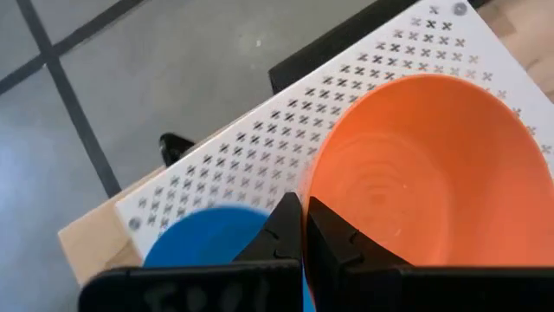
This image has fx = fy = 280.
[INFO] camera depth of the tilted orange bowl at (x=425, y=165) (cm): 15.0
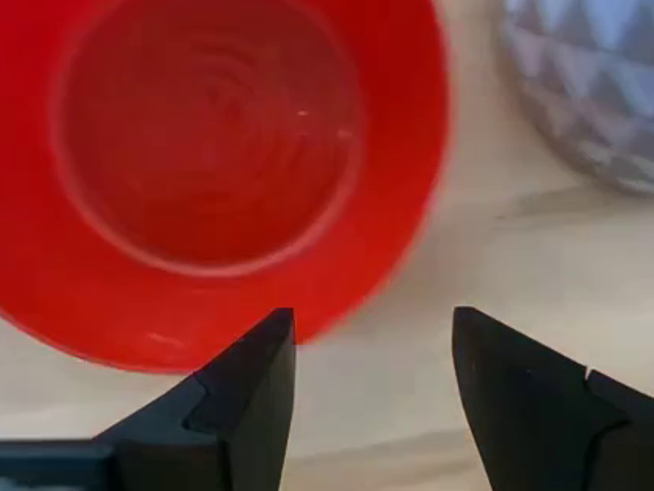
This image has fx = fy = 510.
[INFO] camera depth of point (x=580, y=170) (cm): 15.8
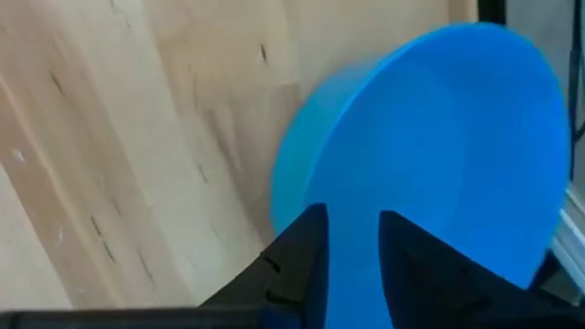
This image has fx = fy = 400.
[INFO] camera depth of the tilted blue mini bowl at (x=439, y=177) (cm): 17.5
